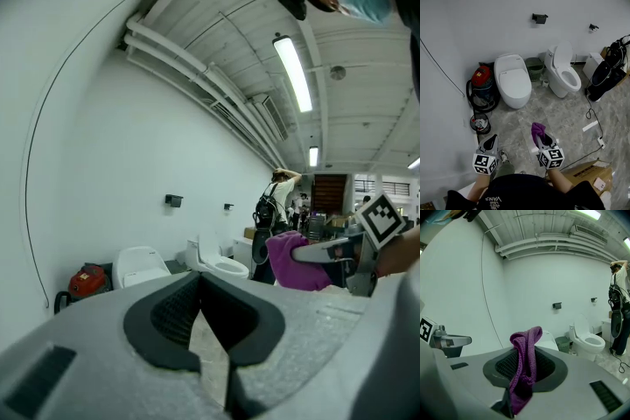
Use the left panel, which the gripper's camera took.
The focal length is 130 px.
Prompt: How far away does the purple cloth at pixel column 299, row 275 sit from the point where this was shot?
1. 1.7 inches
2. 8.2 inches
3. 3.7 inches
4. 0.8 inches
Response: 2

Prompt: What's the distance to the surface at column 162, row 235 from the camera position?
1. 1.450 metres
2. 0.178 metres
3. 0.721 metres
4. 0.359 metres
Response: 1

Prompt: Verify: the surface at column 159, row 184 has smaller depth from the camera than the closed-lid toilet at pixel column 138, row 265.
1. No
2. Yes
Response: 1

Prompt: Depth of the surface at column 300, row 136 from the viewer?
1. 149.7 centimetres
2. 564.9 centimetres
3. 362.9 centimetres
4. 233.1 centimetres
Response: 4

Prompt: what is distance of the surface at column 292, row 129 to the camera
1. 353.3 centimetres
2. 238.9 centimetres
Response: 2

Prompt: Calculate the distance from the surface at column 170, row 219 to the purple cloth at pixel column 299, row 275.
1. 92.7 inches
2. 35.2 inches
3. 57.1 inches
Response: 3

